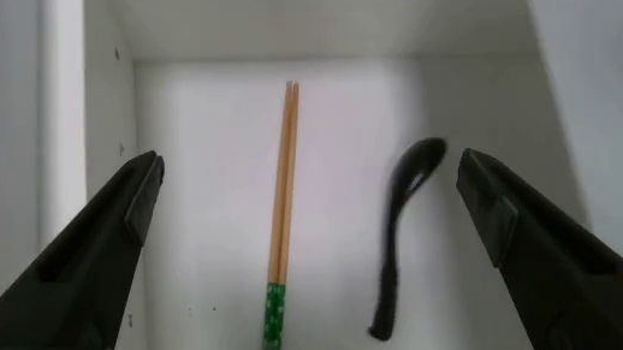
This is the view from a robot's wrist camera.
- the black spoon located at x=391, y=238 distance to camera: 30.0 cm
- far object the surface at x=603, y=185 vs the chopsticks located at x=286, y=220: the chopsticks located at x=286, y=220
- measured depth of the surface at x=362, y=54: 32.2 cm
- lens-to-surface at x=201, y=260 distance: 26.9 cm
